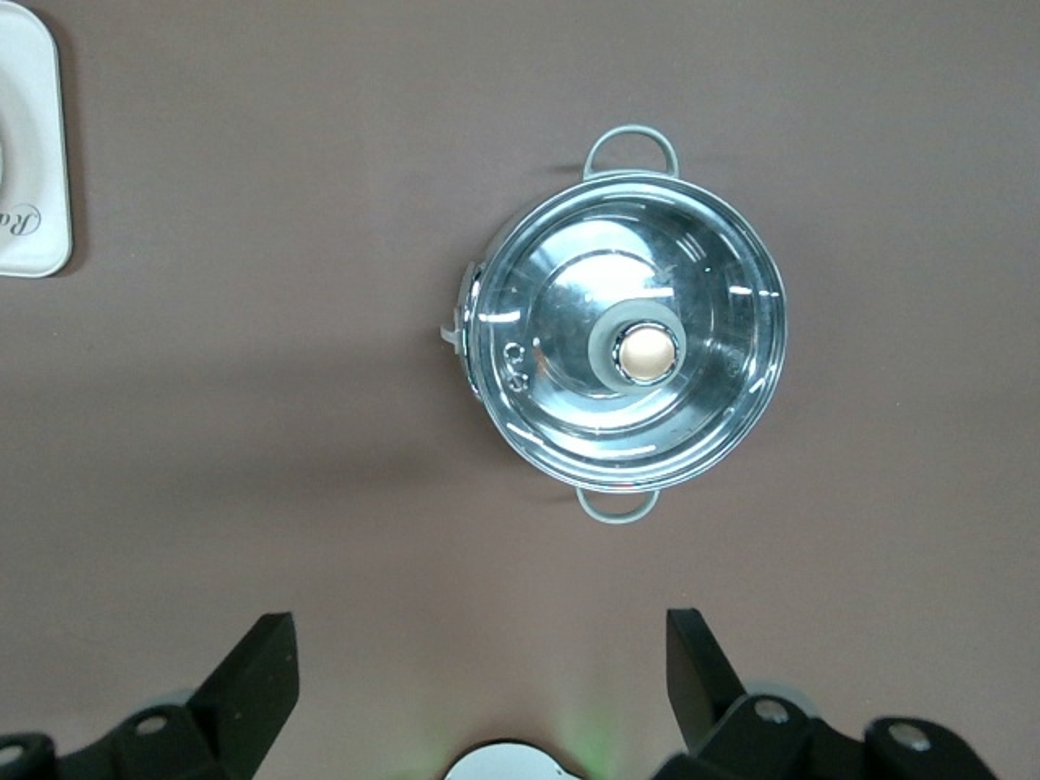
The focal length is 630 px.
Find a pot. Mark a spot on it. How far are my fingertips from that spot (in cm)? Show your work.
Where the fingertips would meet: pixel (482, 621), depth: about 16.4 cm
Pot: pixel (619, 329), depth: about 43.4 cm
Forward = object depth - fingertip depth = 43.4 - 16.4 = 27.0 cm
Right of the fingertips: about 7.7 cm
Down from the fingertips: about -10.4 cm
Distance = sqrt(forward^2 + right^2 + down^2) = sqrt(27.0^2 + 7.7^2 + (-10.4)^2) = 29.9 cm
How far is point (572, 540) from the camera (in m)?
0.649
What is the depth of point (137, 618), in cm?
63.8
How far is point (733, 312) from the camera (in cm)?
52.5
